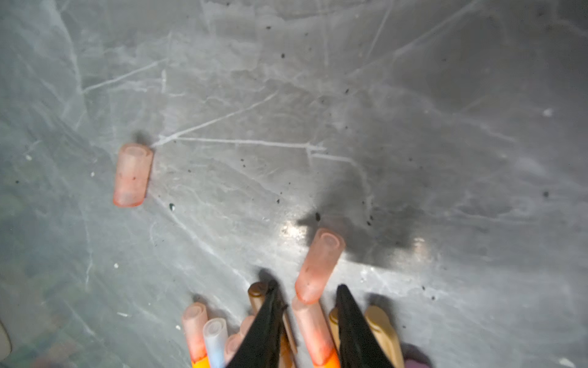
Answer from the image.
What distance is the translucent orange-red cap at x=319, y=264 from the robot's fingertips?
0.6 in
